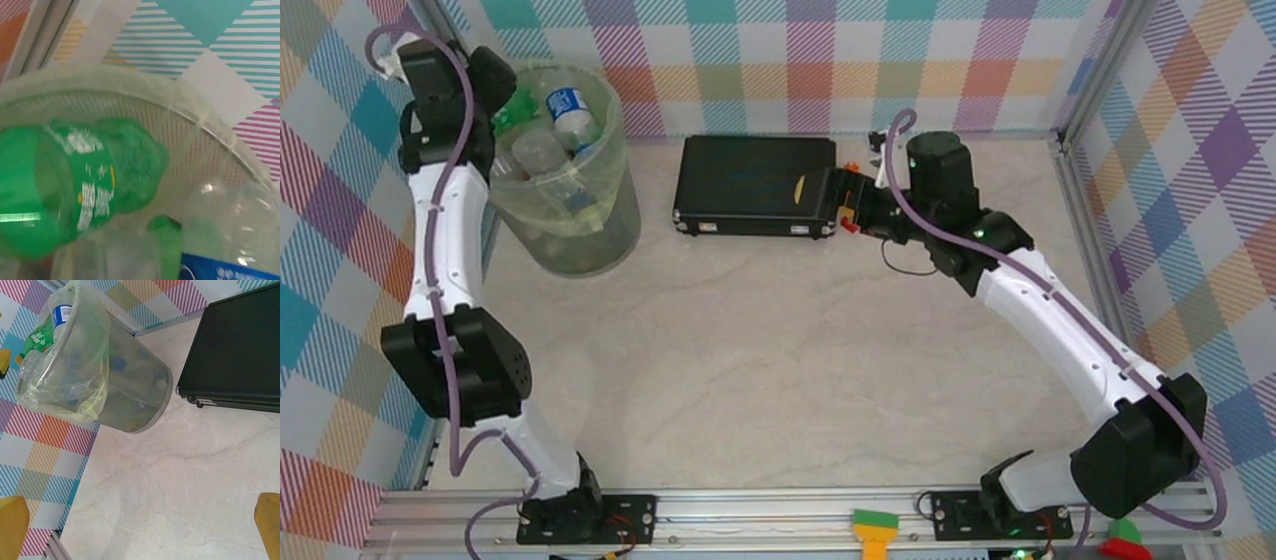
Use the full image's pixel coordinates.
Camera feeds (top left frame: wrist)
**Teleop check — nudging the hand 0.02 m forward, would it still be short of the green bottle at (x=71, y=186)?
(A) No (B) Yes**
(B)

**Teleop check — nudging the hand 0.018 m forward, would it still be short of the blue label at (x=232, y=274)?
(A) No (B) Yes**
(B)

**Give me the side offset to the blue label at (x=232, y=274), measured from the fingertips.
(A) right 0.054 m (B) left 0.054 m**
(A)

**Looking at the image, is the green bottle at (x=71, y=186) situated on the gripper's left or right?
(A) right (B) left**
(B)

